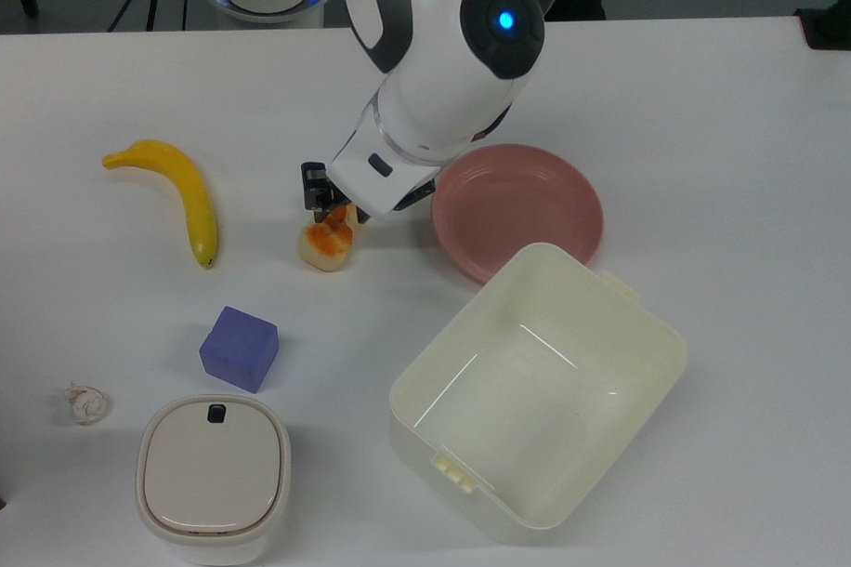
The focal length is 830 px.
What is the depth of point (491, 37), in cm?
56.3
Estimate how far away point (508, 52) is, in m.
0.57
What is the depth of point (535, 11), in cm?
58.0
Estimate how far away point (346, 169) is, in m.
0.68
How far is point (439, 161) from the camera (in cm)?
68.1
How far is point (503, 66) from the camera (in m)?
0.57
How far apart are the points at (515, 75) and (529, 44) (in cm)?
2.3
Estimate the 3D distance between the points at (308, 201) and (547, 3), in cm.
28.5
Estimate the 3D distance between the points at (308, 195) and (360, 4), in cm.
21.4
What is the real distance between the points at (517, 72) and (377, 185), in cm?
15.1
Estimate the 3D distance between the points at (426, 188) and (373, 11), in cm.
23.8
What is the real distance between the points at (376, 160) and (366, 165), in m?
0.01
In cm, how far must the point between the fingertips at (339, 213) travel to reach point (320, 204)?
5.6
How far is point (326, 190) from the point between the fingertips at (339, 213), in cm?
5.8
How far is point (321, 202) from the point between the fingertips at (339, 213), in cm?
5.9
